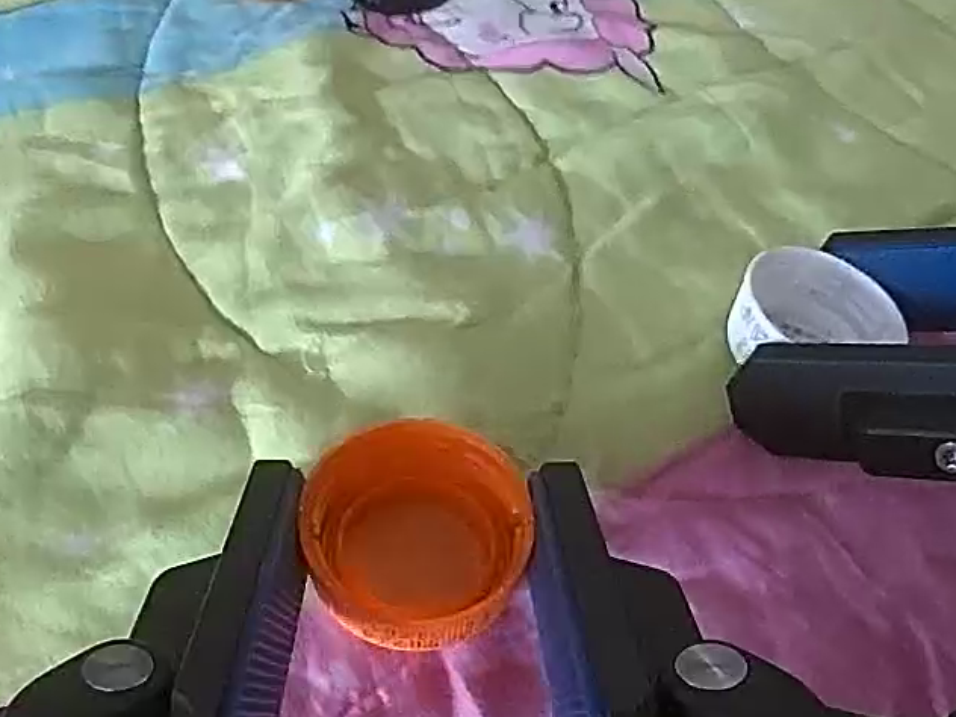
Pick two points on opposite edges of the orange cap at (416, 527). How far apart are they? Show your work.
Real size ≈ 3.1 cm
Edges: (395, 420), (441, 649)
Size in pixels = √((441 − 395)² + (649 − 420)²) = 234 px
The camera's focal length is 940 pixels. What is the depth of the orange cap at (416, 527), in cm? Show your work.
Distance = focal length × real size / size in pixels = 940 × 3.1 / 234 = 12.5 cm
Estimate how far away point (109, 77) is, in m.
0.20
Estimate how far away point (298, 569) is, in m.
0.11
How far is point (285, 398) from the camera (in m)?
0.14
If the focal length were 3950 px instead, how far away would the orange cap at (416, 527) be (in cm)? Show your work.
Distance = focal length × real size / size in pixels = 3950 × 3.1 / 234 = 52.3 cm
